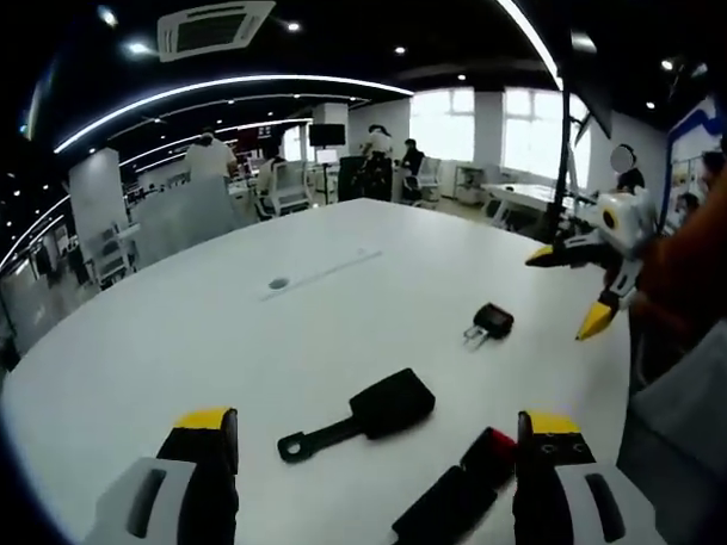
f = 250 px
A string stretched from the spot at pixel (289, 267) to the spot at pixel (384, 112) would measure 644.7cm.
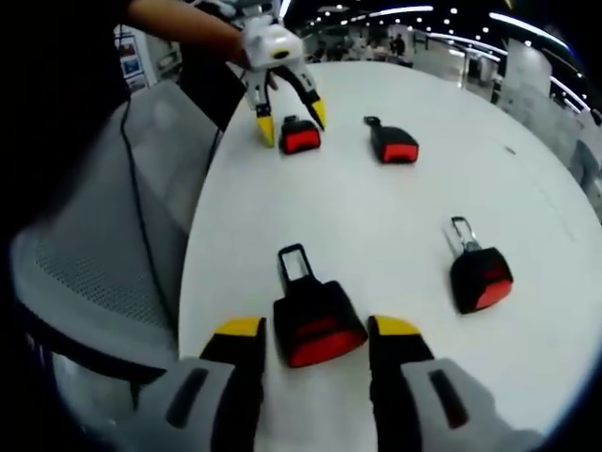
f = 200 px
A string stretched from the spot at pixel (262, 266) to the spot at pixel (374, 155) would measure 19.6cm.
